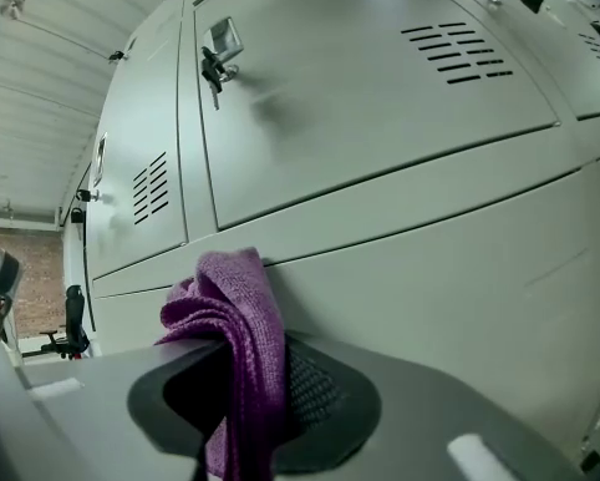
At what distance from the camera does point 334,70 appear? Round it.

11 cm.

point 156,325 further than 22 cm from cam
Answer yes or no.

No.

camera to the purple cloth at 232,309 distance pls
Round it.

8 cm.

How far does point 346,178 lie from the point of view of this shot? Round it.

10 cm.

